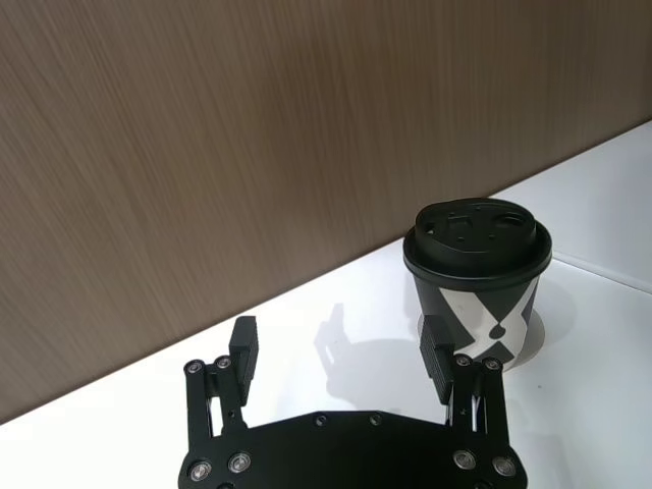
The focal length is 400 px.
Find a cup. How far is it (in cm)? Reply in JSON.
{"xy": [476, 254], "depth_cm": 21.5}
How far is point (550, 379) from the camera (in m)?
0.254
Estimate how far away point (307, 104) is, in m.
0.355
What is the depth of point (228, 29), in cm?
30.3
